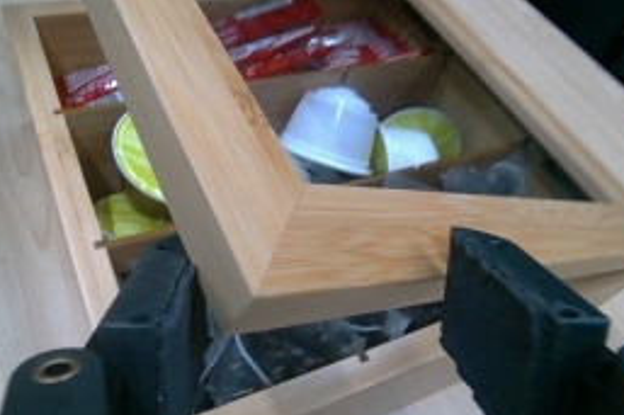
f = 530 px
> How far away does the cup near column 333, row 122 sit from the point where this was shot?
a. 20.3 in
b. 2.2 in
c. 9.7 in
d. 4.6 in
c
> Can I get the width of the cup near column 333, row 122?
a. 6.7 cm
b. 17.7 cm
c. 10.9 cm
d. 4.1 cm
d
